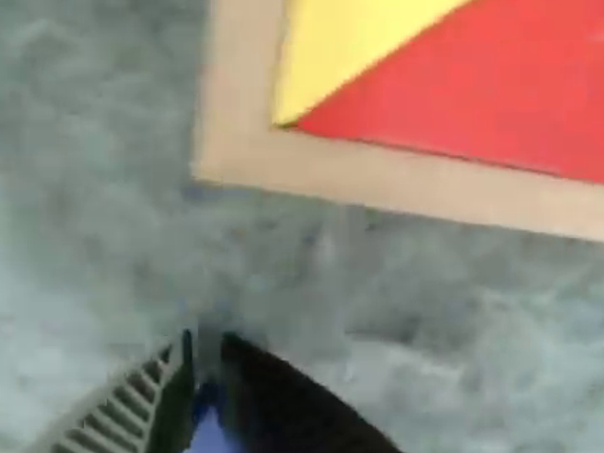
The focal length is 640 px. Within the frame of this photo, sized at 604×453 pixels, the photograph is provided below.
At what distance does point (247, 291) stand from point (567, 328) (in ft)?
0.203

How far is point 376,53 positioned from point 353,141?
1.3cm

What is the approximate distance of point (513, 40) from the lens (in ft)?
0.301

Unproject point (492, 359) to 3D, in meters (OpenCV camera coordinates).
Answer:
(0.037, 0.026, 0.127)

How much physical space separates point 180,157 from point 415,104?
0.118ft

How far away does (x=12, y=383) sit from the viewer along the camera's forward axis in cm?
11.6

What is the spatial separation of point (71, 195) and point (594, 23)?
0.080 m

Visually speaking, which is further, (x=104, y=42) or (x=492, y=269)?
(x=492, y=269)

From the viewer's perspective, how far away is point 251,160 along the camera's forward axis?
0.096 m

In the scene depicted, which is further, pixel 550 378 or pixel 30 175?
pixel 550 378

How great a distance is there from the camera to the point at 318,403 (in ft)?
0.345

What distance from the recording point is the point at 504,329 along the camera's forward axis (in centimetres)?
12.3

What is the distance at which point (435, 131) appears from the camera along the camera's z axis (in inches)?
3.79

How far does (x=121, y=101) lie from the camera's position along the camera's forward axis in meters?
0.095

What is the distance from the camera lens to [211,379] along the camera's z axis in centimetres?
12.0

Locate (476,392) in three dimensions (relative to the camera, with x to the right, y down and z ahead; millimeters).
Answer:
(35, 33, 130)

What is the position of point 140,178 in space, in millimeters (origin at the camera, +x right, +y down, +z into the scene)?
(-25, -8, 101)

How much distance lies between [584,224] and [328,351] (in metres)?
0.049

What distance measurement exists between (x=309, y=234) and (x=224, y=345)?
27 millimetres

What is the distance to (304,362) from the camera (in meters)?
0.121

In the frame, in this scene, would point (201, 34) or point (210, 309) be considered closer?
point (201, 34)
